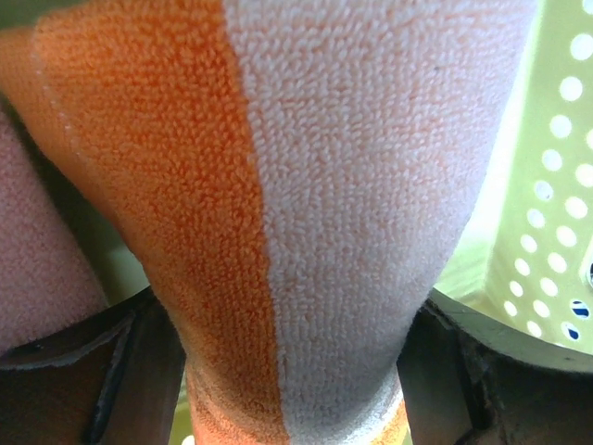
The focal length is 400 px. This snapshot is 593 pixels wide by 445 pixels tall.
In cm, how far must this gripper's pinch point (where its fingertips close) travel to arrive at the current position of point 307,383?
6.3

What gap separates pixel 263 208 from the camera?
61 mm

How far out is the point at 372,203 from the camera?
63mm

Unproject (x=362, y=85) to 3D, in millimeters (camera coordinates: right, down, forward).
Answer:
(9, -18, 52)

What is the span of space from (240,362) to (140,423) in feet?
0.106

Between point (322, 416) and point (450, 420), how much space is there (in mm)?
30

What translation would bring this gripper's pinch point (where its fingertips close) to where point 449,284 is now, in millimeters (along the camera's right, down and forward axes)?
(87, 15, 72)

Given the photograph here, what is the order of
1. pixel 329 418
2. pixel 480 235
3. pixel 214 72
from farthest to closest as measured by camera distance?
pixel 480 235
pixel 329 418
pixel 214 72

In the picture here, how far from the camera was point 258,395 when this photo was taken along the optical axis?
0.091 metres

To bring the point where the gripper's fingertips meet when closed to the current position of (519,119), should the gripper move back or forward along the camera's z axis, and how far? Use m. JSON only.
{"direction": "forward", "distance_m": 0.026}

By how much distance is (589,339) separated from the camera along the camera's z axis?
0.180 meters

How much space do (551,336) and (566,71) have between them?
123 mm

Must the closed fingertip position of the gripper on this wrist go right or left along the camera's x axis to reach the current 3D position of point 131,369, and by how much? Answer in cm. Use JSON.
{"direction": "left", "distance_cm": 3.4}

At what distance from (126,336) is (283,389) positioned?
3.6 cm

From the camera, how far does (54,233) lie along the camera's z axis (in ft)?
0.308

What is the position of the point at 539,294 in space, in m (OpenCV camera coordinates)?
(0.120, 0.035, 0.198)

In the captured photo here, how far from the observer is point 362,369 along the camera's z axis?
0.094 m

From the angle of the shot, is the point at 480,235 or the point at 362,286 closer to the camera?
the point at 362,286

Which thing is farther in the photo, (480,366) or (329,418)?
(329,418)

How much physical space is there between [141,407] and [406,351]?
0.073 meters

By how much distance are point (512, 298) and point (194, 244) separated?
202mm

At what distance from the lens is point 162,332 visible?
0.109 m

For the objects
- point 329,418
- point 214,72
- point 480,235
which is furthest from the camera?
point 480,235

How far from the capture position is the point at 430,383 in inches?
4.05

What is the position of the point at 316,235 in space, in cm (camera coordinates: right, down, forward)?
(0.3, 0.2, 6.5)

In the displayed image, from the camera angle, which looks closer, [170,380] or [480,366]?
[480,366]

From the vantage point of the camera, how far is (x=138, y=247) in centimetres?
7.1
